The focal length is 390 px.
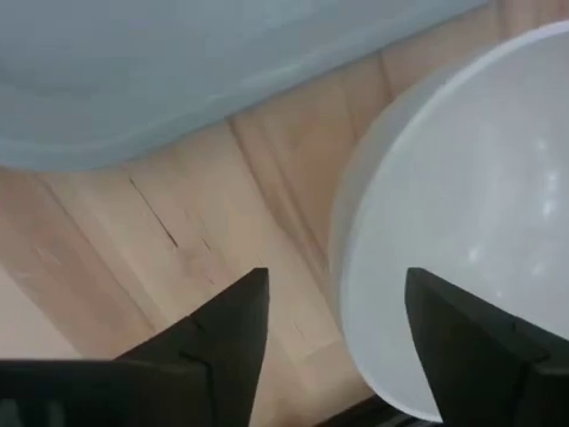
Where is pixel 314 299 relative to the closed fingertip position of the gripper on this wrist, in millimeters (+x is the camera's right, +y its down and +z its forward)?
(1, 26, 94)

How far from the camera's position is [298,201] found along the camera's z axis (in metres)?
0.181

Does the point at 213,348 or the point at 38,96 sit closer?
the point at 213,348

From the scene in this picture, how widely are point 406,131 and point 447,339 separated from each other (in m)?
0.052

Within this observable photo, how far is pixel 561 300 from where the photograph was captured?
0.171 meters

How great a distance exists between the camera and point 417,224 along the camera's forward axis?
0.189 m

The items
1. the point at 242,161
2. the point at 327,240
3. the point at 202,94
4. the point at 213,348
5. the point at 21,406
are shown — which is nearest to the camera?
the point at 21,406

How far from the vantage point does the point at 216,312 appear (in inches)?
3.01

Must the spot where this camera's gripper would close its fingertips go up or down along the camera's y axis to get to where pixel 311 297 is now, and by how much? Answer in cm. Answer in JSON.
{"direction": "down", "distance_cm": 2.5}

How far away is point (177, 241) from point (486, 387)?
139 mm

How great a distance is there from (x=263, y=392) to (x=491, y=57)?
19.7 cm

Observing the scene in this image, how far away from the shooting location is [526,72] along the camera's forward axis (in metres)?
0.140

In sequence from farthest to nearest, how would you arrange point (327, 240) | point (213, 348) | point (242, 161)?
point (327, 240) > point (242, 161) > point (213, 348)

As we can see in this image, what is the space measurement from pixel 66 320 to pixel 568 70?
0.228 metres

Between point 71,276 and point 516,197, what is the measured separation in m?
0.209

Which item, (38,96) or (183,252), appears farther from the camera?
(183,252)

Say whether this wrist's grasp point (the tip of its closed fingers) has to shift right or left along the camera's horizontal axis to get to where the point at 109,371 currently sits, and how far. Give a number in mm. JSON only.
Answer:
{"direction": "left", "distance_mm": 32}

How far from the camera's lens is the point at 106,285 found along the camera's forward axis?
0.578 feet

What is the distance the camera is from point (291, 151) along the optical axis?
172mm

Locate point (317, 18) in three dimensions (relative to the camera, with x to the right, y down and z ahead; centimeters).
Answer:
(1.3, -7.7, 15.1)

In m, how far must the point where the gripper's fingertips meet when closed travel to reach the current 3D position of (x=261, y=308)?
0.028

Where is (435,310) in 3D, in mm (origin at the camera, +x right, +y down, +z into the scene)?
(34, 22, 85)

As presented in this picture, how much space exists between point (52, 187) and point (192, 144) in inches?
2.27

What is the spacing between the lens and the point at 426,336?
0.297ft

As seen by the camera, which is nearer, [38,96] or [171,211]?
[38,96]

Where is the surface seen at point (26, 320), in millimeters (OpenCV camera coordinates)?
(-114, 47, 174)

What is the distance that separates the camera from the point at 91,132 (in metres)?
0.140
